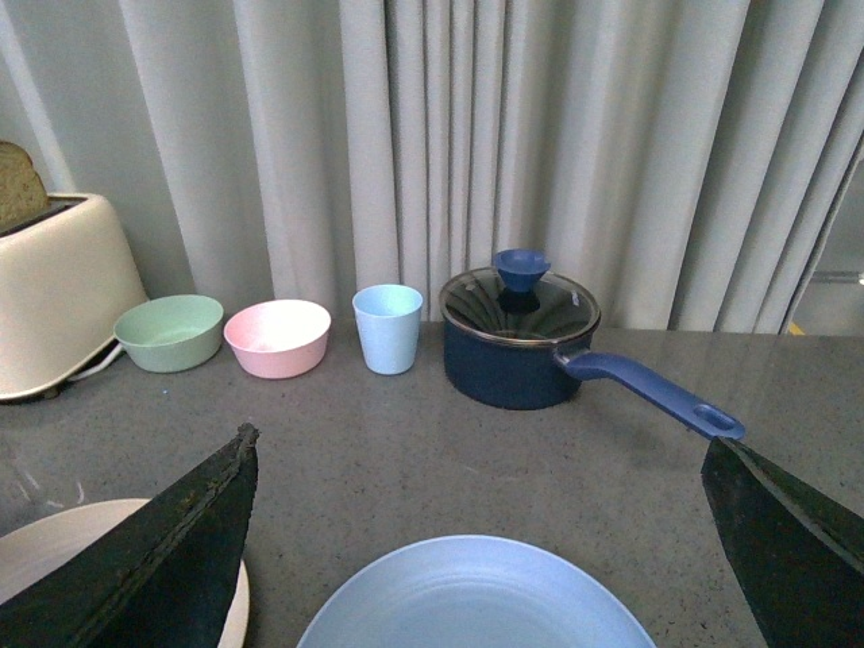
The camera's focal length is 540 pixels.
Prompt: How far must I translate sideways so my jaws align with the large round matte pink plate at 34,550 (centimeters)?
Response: Left: 28.7 cm.

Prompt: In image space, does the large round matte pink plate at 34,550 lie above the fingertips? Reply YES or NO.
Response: NO.

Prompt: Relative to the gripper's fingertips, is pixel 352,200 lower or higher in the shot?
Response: Higher.

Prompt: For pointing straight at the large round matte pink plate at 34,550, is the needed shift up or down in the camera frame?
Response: Down.

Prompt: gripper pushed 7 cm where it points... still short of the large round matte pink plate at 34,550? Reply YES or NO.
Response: YES.

